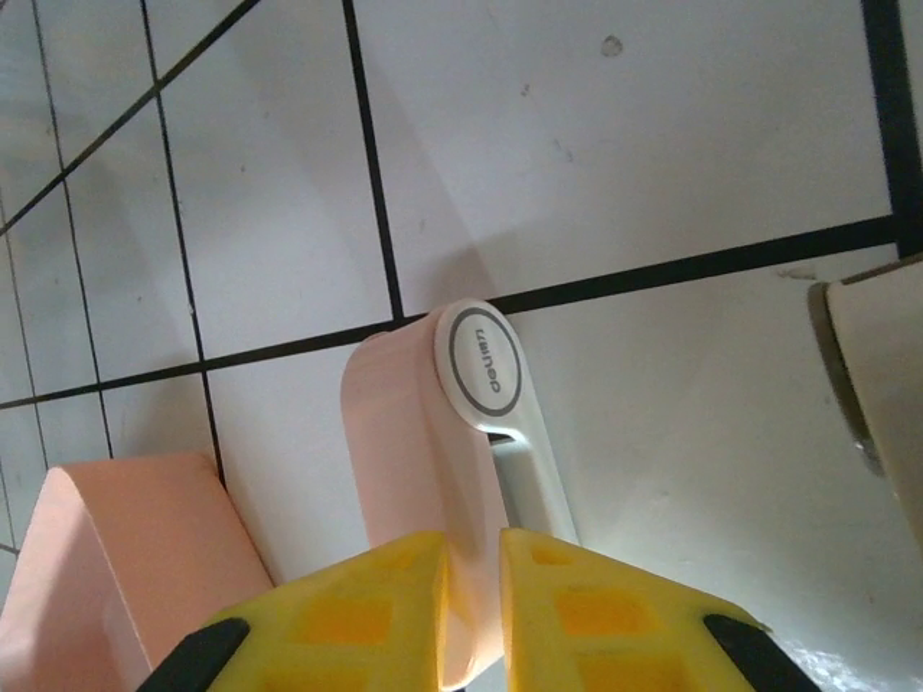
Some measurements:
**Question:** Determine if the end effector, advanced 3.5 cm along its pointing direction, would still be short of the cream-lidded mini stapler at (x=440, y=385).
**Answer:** No

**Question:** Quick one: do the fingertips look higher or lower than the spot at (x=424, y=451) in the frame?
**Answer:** Lower

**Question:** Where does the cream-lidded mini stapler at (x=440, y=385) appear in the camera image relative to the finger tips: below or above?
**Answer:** Above

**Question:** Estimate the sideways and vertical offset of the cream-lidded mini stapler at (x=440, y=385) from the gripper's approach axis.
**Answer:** 0.6 cm left, then 2.3 cm up

